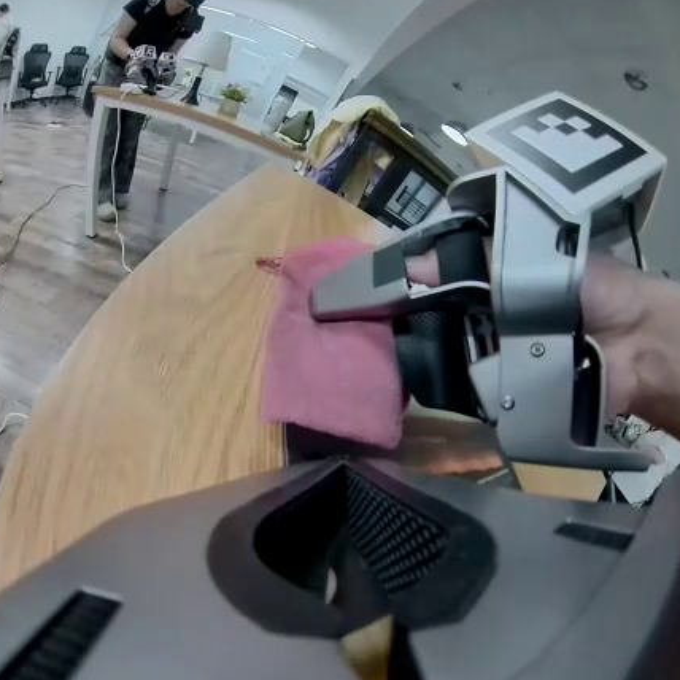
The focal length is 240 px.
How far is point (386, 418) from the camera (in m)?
0.127
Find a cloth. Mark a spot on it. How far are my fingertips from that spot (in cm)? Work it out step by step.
Where the fingertips would meet: pixel (353, 448), depth ~ 11.0 cm
Cloth: pixel (334, 351), depth ~ 13.8 cm
Forward = object depth - fingertip depth = 13.8 - 11.0 = 2.8 cm
Right of the fingertips ~ -1.0 cm
Down from the fingertips ~ -4.6 cm
Straight-line distance = sqrt(forward**2 + right**2 + down**2) = sqrt(2.8**2 + (-1.0)**2 + (-4.6)**2) = 5.5 cm
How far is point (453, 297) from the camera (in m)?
0.112
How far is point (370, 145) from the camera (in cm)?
60.3
